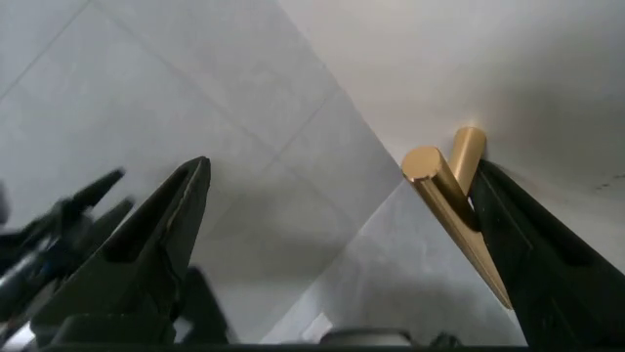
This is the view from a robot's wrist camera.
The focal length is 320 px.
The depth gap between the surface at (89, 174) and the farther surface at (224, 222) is 15.6 cm.
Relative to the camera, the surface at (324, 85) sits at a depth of 60.8 cm.
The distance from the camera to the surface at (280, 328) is 91.5 cm.
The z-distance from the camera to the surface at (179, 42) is 47.7 cm.
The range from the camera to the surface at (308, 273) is 87.7 cm.
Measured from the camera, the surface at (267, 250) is 77.5 cm away.
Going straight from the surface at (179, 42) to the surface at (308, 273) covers 64.4 cm.
